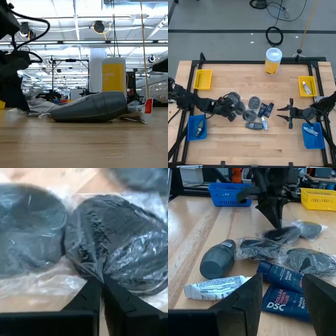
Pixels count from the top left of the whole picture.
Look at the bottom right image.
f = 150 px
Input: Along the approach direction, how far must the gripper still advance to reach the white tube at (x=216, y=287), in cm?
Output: 7.6 centimeters
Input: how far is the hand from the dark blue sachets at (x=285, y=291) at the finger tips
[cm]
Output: 11.1 centimeters
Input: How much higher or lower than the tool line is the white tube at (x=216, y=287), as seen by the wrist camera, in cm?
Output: down by 5.7 centimeters
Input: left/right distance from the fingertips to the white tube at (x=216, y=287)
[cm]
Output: left by 7.7 centimeters
